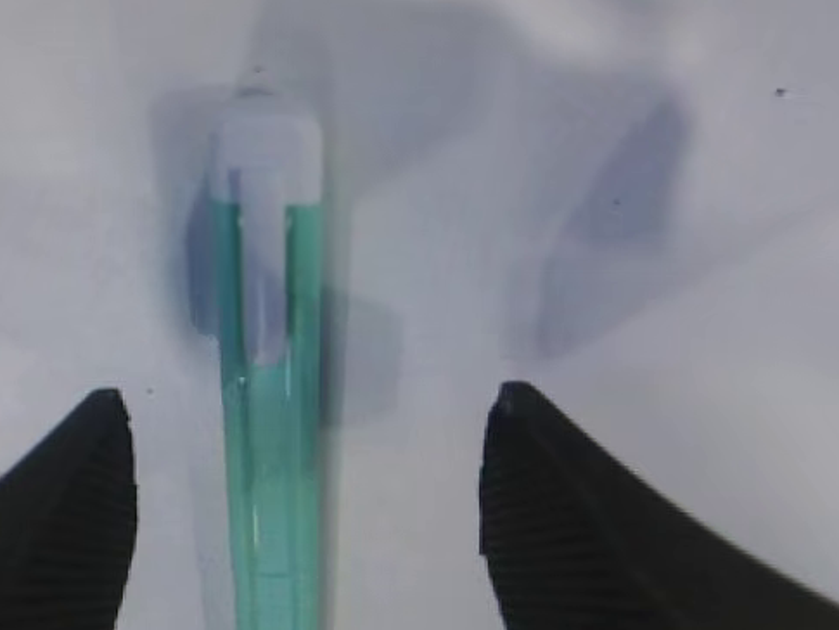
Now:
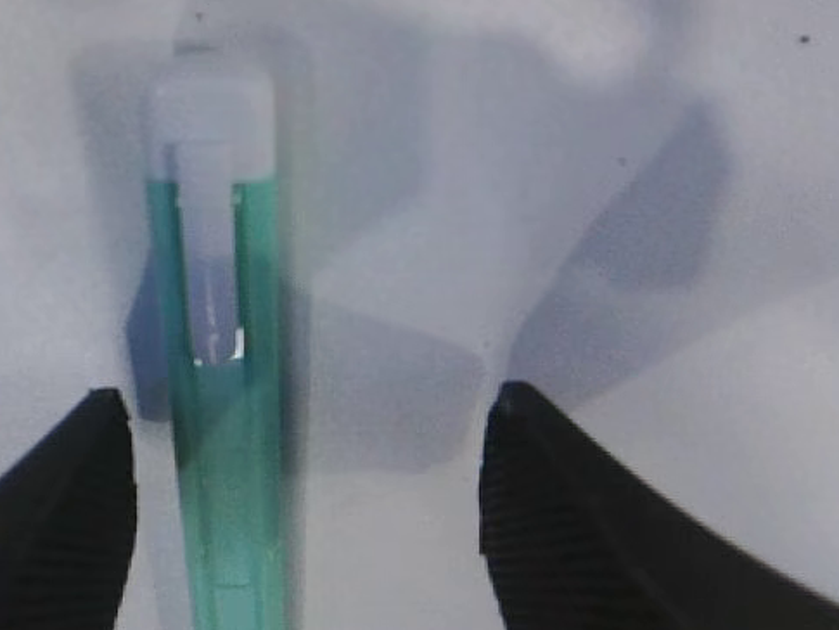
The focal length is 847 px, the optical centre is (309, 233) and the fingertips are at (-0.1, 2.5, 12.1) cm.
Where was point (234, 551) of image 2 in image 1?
[274, 540]
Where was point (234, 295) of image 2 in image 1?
[284, 305]
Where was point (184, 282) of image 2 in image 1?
[240, 292]
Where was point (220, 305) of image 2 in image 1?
[271, 313]
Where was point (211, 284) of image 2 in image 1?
[264, 294]
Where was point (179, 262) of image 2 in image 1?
[237, 274]
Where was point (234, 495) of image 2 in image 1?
[276, 487]
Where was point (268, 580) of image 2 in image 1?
[305, 568]
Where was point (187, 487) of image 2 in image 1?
[234, 477]
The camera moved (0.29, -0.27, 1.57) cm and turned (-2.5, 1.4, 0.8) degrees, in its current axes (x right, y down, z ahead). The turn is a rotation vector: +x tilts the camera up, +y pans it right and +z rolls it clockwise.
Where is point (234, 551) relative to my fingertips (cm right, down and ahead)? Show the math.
In image 1: (274, 540)
Lens distortion: small
Corrected for the turn = (274, 540) rotated by (2.5, -1.4, -0.8) degrees = (258, 500)
Parallax in y = 500 - 551 = -51 px
Pixels from centre = 500 - 233 = 267 px
Depth = (focal length * move down - pixels from centre * move ahead) / parallax = (847 * (-0.27) - 267 * 1.57) / (-51) = (-228.69 - 419.19) / (-51) = -647.88 / (-51) = 12.7 cm
Right of the camera = (x - centre x) * depth / focal length = (234 - 309) * 12.7 / 847 = -1.1 cm
Down from the camera = (y - centre y) * depth / focal length = (551 - 233) * 12.7 / 847 = 4.8 cm
Offset = (right, down, depth) - fingertips = (-1.1, 4.8, 12.7) - (-0.1, 2.5, 12.1) = (-1.0, 2.3, 0.6) cm
Between the fingers? no
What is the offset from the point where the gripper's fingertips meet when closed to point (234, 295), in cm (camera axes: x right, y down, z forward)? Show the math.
In image 1: (284, 305)
Lens distortion: small
Corrected for the turn = (284, 305) rotated by (2.5, -1.4, -0.8) degrees = (264, 268)
Parallax in x = 264 - 234 = 30 px
Pixels from centre = 264 - 309 = -45 px
Depth = (focal length * move right - pixels from centre * move ahead) / parallax = (847 * 0.29 - (-45) * 1.57) / 30 = (245.63 - (-70.65)) / 30 = 316.28 / 30 = 10.5 cm
Right of the camera = (x - centre x) * depth / focal length = (234 - 309) * 10.5 / 847 = -0.9 cm
Down from the camera = (y - centre y) * depth / focal length = (295 - 233) * 10.5 / 847 = 0.8 cm
Offset = (right, down, depth) - fingertips = (-0.9, 0.8, 10.5) - (-0.1, 2.5, 12.1) = (-0.8, -1.7, -1.6) cm
Between the fingers? no
